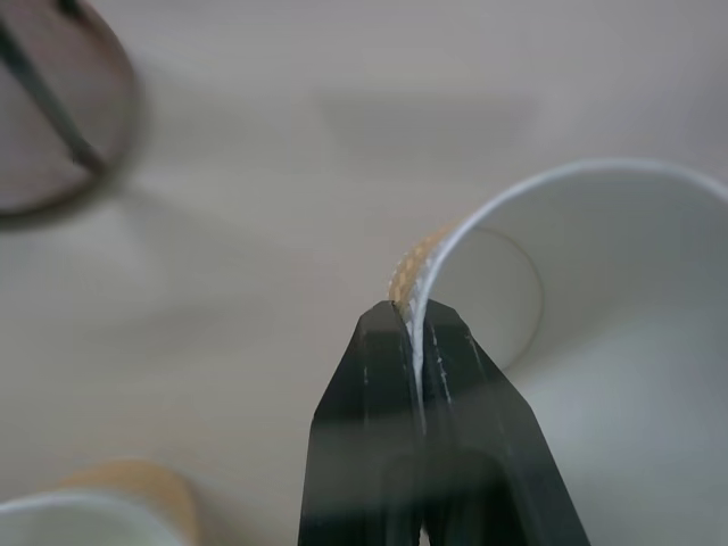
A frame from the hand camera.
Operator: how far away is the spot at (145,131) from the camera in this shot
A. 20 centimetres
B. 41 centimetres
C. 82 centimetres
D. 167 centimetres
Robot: A. 20 centimetres
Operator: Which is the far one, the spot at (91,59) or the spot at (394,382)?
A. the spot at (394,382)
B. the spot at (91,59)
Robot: B. the spot at (91,59)
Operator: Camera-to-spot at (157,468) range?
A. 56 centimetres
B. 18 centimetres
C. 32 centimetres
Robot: B. 18 centimetres
